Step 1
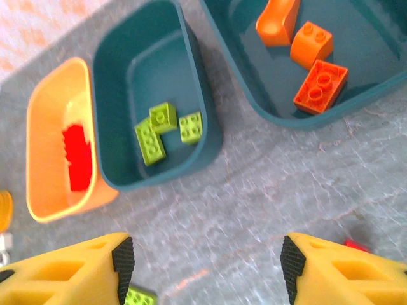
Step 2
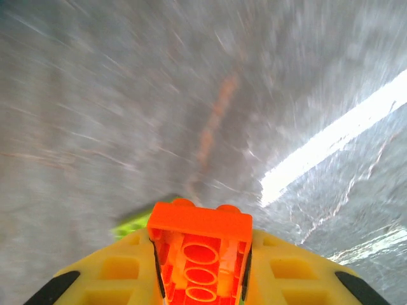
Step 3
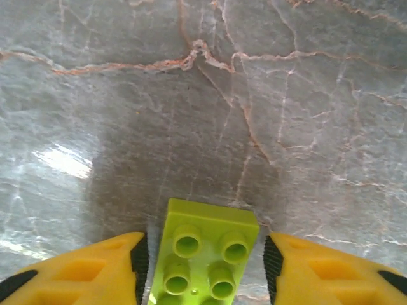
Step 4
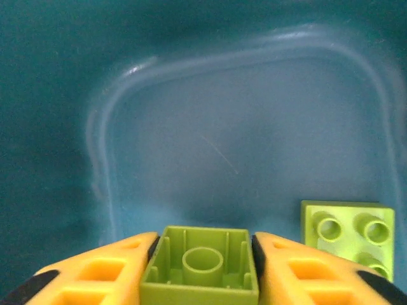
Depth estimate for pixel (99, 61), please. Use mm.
104 millimeters
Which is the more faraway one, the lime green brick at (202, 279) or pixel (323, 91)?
Pixel (323, 91)
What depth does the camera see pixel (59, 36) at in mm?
83 millimeters
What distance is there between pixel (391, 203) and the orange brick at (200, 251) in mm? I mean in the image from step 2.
112 millimeters
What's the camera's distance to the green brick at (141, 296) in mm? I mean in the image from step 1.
319 millimeters
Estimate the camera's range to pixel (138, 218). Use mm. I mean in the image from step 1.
357 millimeters
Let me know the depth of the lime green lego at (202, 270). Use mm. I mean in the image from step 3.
90 millimeters
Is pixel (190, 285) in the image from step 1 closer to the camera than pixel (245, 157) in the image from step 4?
No
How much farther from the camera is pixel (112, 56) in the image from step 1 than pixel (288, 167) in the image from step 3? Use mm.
298 millimeters
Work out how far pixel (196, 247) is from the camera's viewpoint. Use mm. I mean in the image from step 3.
83 millimeters
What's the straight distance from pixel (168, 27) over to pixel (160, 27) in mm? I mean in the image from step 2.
4 millimeters
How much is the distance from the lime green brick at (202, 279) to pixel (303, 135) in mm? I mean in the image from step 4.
69 millimeters
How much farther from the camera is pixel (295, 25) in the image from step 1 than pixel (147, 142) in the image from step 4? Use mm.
174 millimeters
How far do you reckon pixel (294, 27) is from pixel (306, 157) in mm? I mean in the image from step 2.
65 millimeters
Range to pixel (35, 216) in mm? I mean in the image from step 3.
85 millimeters
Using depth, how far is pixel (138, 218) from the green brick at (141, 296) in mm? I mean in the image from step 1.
99 millimeters
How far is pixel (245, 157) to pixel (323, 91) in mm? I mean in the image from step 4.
42 millimeters
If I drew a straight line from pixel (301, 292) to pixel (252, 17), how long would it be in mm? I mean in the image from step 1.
330 millimeters
